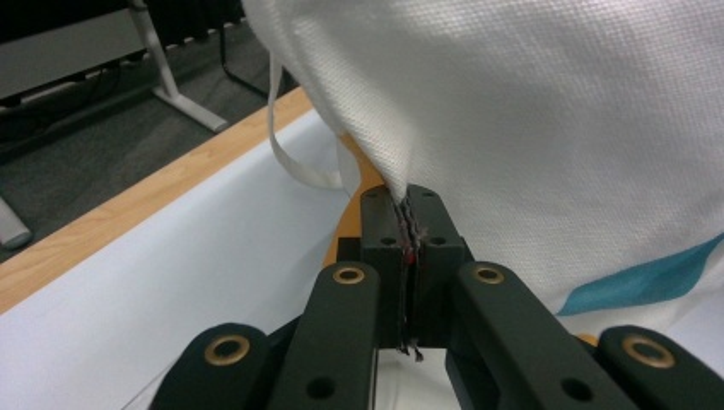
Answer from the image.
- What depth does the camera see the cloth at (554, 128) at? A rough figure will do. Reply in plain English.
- In camera coordinates, the cloth at (554, 128) has a depth of 11 cm.
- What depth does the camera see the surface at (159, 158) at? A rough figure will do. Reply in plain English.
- In camera coordinates, the surface at (159, 158) has a depth of 138 cm.
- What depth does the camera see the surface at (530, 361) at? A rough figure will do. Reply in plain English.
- In camera coordinates, the surface at (530, 361) has a depth of 5 cm.
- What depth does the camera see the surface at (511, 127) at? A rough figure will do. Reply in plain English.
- In camera coordinates, the surface at (511, 127) has a depth of 11 cm.
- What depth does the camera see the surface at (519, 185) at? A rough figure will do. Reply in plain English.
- In camera coordinates, the surface at (519, 185) has a depth of 13 cm.
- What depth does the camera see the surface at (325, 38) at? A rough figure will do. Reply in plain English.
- In camera coordinates, the surface at (325, 38) has a depth of 10 cm.
